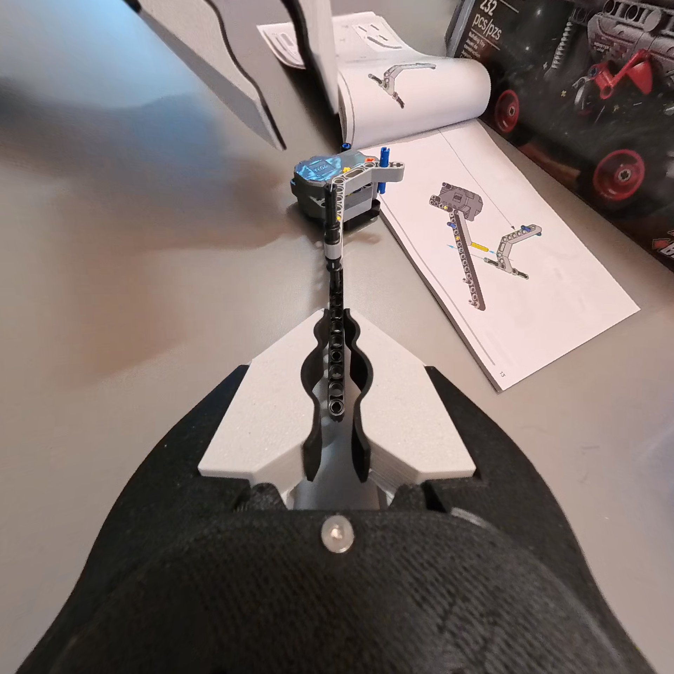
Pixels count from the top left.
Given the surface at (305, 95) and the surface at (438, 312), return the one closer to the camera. the surface at (438, 312)
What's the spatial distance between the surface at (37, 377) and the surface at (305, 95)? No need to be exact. 27 cm
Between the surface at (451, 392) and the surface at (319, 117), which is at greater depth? the surface at (319, 117)
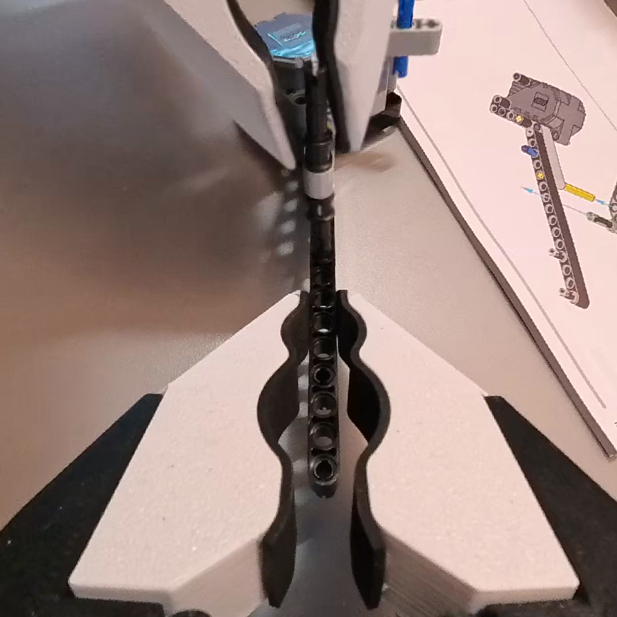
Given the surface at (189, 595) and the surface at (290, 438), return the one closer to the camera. the surface at (189, 595)
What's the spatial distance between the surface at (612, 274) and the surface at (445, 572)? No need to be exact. 16 cm
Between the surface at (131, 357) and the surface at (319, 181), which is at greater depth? the surface at (131, 357)
